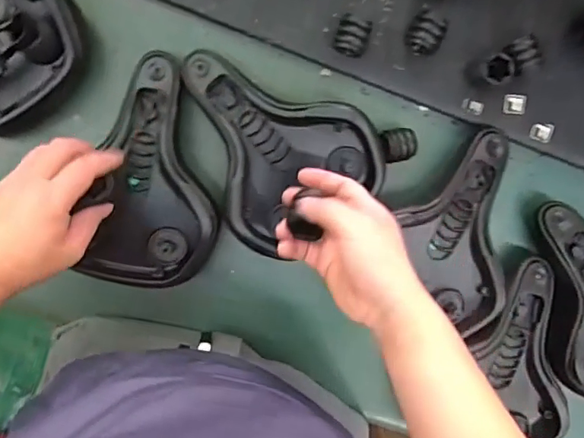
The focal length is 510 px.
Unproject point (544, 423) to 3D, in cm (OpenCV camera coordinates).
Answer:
(30.8, 24.9, 62.0)

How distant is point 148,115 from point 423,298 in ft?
1.132

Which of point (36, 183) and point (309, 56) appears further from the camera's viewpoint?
point (309, 56)

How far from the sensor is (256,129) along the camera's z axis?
0.548 m

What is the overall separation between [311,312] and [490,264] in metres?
0.228

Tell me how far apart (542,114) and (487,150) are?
0.089m

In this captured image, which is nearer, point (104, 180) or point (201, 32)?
point (104, 180)

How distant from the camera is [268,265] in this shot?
0.663 metres

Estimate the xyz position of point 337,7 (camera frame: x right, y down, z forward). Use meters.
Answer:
(0.050, -0.236, 0.565)

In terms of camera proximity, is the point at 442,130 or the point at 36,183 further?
the point at 442,130

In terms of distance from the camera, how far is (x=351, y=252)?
0.414 metres

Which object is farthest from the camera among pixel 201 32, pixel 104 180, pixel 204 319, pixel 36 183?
pixel 204 319

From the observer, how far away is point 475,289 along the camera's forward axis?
1.940 feet

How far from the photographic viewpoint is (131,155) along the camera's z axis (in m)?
0.544

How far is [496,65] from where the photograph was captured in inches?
21.82

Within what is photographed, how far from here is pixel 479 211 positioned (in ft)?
1.879

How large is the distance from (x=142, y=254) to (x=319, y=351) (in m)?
0.257

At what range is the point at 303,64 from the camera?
1.917ft

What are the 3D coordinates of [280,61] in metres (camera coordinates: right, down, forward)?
(-0.013, -0.181, 0.582)

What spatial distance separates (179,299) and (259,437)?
0.335 metres

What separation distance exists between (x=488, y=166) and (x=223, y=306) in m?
0.366

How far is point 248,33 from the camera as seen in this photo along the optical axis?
0.575 meters

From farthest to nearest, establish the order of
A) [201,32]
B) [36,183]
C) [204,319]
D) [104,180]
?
[204,319] > [201,32] > [104,180] > [36,183]
